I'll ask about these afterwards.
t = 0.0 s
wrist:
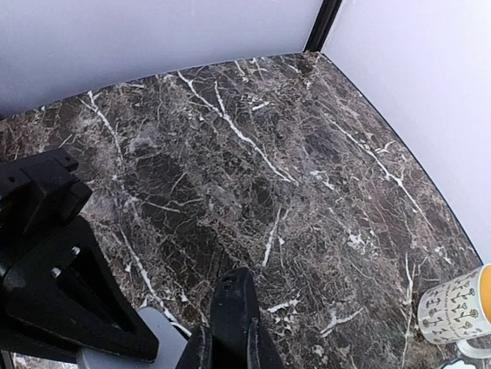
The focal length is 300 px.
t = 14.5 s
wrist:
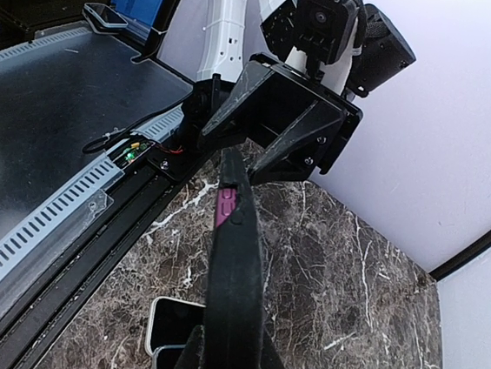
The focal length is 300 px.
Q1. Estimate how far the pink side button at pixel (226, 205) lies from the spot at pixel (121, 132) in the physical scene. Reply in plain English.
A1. Straight line: 43.8cm.

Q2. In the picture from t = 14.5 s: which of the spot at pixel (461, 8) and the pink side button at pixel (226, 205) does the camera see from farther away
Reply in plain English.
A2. The spot at pixel (461, 8) lies farther out.

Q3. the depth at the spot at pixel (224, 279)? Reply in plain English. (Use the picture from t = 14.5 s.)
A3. 5.8cm or so.

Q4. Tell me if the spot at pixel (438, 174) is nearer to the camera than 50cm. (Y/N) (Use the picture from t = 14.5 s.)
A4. N

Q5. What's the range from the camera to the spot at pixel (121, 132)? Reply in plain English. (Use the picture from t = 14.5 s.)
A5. The camera is 46.6cm from the spot at pixel (121, 132).

